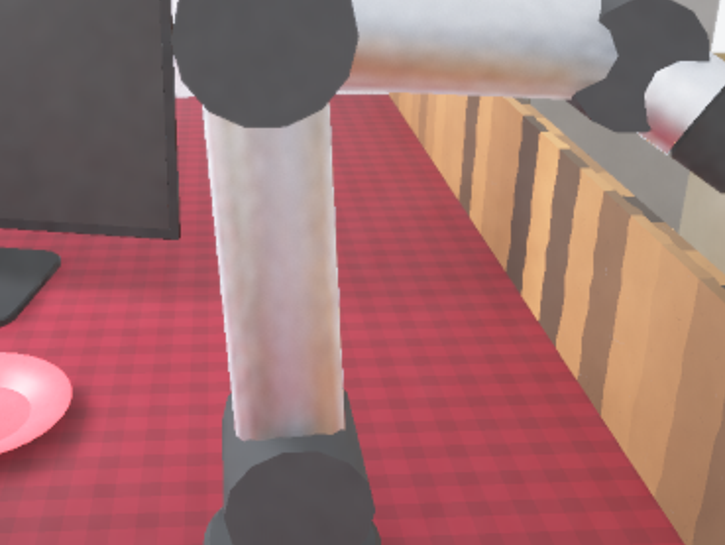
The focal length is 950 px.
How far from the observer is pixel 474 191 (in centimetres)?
117.3

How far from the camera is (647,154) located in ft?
7.716

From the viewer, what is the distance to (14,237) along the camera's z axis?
3.570ft

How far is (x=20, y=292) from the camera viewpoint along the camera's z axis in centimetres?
94.2

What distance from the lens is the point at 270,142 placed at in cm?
46.1
